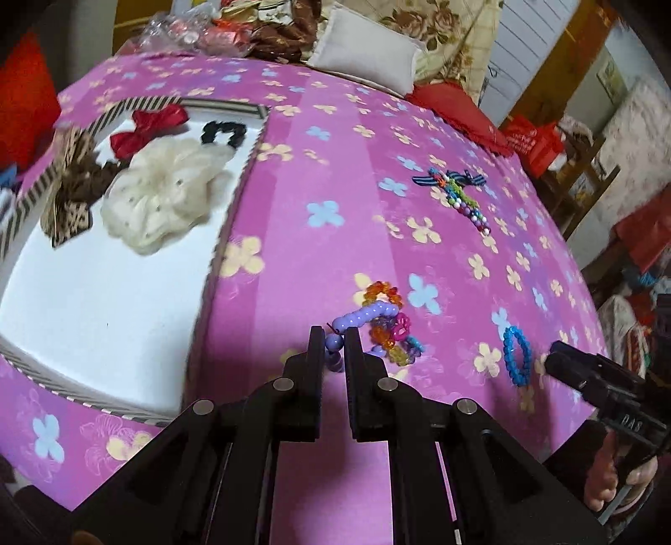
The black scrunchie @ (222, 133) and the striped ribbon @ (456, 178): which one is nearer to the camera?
The black scrunchie
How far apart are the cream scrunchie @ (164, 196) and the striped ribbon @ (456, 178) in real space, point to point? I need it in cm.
41.3 cm
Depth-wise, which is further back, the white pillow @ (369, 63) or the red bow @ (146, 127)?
The white pillow
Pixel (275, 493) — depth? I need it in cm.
10.9 cm
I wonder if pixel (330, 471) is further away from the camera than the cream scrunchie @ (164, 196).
No
